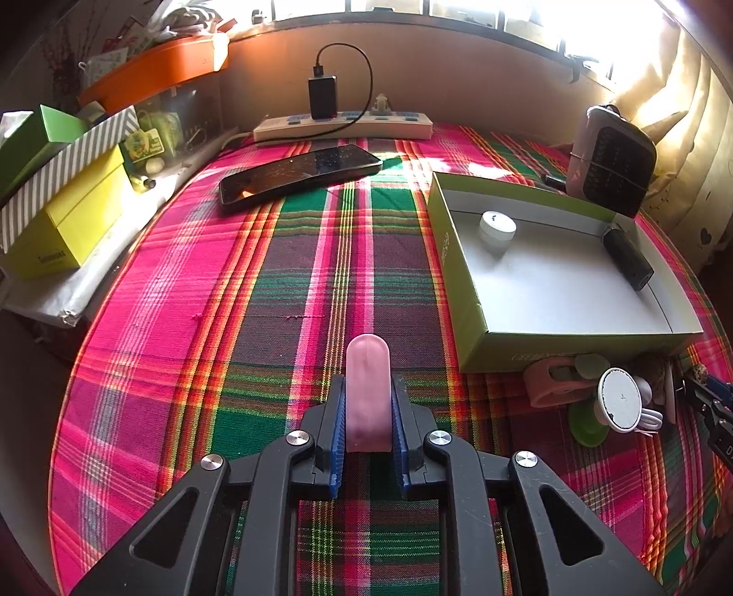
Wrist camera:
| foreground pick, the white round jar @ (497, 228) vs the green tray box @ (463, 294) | green tray box |
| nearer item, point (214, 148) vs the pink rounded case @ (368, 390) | pink rounded case @ (368, 390) |
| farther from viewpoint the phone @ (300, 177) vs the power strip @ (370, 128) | power strip |
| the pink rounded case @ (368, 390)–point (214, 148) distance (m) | 0.475 |
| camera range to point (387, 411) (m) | 0.099 |
